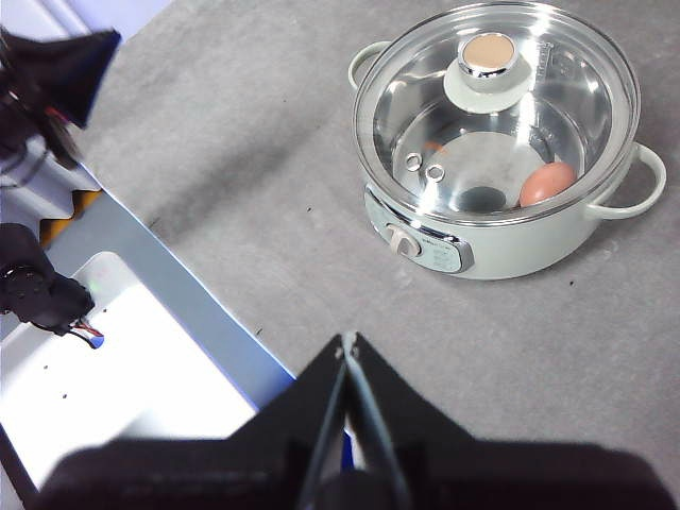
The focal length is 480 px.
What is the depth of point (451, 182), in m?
0.52
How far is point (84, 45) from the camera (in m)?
0.40
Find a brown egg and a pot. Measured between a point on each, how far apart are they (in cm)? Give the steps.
Brown egg: pixel (547, 183), depth ~ 42.7 cm
Pot: pixel (510, 239), depth ~ 39.1 cm
Difference across the image ~ 6.8 cm
Depth difference = 42.7 - 39.1 = 3.6 cm
Distance = sqrt(difference across the image**2 + depth difference**2) = sqrt(6.8**2 + 3.6**2) = 7.7 cm
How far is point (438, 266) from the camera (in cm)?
44.8
